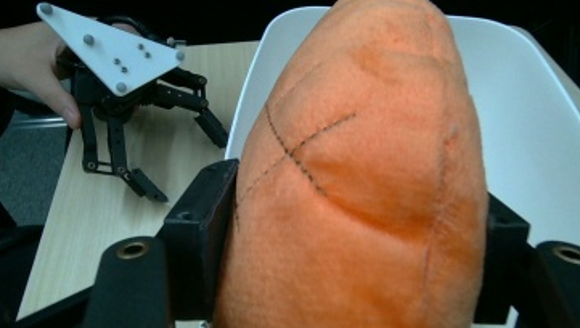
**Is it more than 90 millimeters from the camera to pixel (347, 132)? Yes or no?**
No

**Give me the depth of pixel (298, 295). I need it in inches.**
2.4 inches

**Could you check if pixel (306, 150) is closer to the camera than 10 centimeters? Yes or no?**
Yes

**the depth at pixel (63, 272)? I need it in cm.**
29.0 centimeters

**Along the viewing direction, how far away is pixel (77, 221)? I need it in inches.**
12.5 inches

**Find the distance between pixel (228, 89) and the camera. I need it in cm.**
42.2 centimeters

